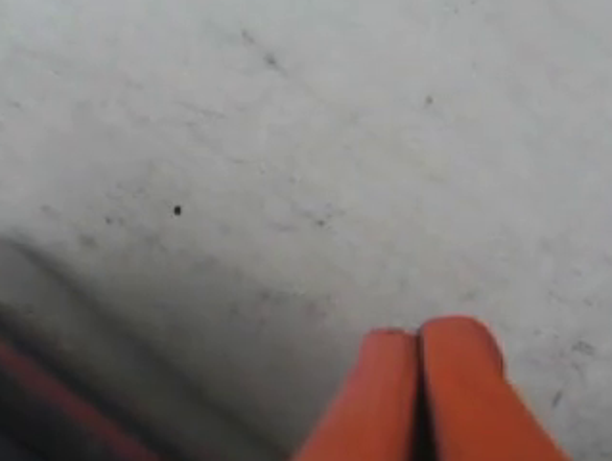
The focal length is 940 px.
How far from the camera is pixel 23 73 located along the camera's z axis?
193 millimetres

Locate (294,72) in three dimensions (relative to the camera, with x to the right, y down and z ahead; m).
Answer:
(-0.002, -0.030, 0.181)

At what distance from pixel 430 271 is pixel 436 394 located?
8.5cm

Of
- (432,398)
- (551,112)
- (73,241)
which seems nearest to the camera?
(432,398)

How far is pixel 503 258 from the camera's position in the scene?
17.7cm

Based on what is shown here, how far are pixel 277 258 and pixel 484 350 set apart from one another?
0.09 meters

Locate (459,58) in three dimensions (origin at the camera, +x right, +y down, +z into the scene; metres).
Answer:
(0.029, -0.032, 0.173)

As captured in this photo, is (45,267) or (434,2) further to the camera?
(45,267)

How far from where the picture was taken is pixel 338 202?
183 mm

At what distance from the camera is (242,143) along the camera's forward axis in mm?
185

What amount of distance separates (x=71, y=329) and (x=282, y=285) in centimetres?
4.4

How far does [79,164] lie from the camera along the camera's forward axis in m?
0.19

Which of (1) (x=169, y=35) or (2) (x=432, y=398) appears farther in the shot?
(1) (x=169, y=35)

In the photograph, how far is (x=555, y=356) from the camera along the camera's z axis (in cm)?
17.8

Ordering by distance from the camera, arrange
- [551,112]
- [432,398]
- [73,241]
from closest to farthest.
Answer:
[432,398], [551,112], [73,241]

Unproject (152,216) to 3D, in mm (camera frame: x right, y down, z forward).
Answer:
(-30, -3, 191)

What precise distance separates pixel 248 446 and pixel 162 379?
0.02 m

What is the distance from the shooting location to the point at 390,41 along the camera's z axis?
0.576ft

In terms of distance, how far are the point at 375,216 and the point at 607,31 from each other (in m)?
0.06

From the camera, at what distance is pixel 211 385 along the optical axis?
0.638ft

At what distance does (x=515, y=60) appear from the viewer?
0.561ft

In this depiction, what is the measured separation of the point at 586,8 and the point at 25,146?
0.368 ft
